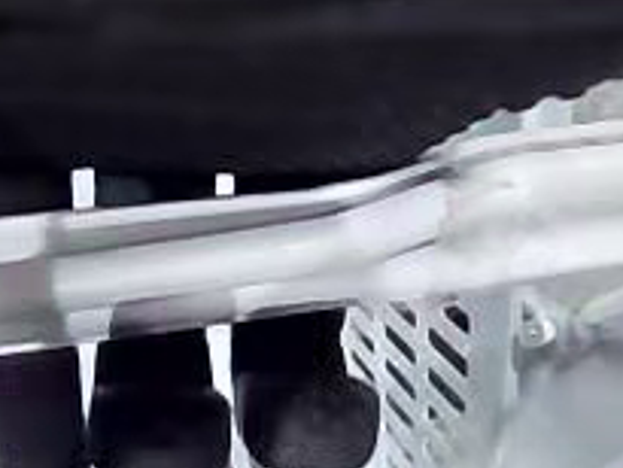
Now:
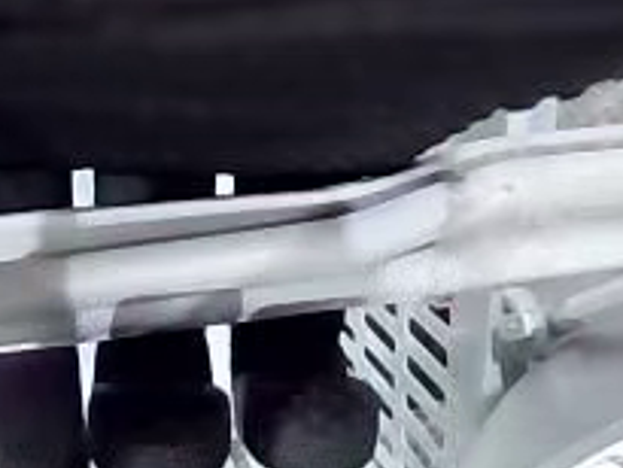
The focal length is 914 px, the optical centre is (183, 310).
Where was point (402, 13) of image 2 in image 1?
on the gripper
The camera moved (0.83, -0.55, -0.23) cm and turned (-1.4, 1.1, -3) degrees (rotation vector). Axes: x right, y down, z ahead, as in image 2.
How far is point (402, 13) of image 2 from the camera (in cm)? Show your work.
Match in image 1: it moves with the camera, so can't triangulate
Depth ≈ 5.4 cm
